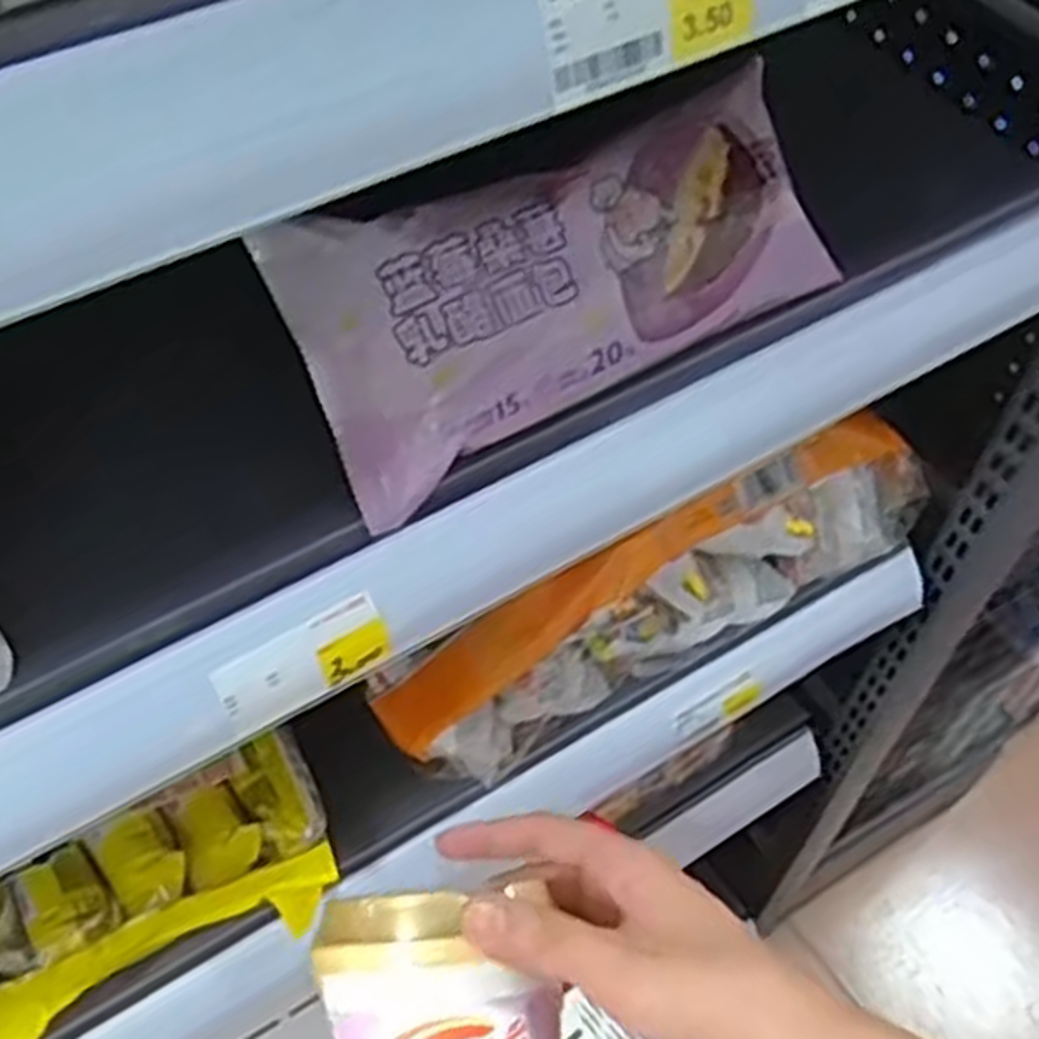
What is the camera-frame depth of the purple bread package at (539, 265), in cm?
42.3
